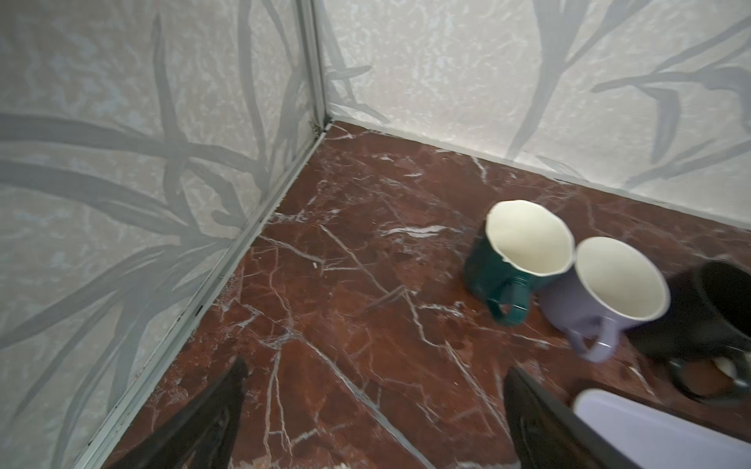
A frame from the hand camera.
Q1. Which is closer to the manipulator's fingertips, the lilac mug at (611, 294) or the dark teal mug at (522, 249)?
A1. the dark teal mug

